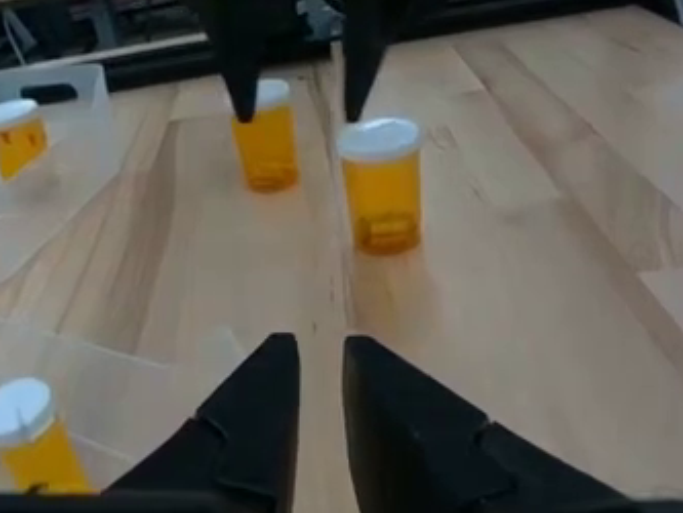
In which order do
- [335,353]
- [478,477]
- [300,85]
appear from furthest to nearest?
[300,85] > [335,353] > [478,477]

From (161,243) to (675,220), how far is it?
30.0 centimetres

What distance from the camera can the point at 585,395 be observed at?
0.929 feet

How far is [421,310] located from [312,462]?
0.342ft

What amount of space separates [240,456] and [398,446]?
0.020m

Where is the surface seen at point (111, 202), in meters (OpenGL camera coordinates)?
(-0.171, 0.040, -0.478)

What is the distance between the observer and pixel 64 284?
38.9 centimetres

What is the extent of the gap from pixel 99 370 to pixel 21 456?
112mm

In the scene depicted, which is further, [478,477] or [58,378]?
[58,378]

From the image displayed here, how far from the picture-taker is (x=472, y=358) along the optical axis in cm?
30.6

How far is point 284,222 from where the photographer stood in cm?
42.4

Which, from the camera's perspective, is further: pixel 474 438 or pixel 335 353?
pixel 335 353

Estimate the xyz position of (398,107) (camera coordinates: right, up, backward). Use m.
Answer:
(0.046, 0.123, -0.561)

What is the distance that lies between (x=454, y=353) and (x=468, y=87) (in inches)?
13.22

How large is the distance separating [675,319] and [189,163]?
0.354m

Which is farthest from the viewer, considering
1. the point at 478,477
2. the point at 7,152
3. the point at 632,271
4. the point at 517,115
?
the point at 517,115

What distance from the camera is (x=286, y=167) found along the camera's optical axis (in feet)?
1.512

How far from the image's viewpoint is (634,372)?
291 millimetres

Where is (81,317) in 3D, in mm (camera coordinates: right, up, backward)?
(-147, -34, -361)

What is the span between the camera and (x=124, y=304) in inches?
14.43

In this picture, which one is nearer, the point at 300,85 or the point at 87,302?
the point at 87,302

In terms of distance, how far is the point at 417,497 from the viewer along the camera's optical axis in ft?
0.235

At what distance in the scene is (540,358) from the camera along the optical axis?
0.993 ft
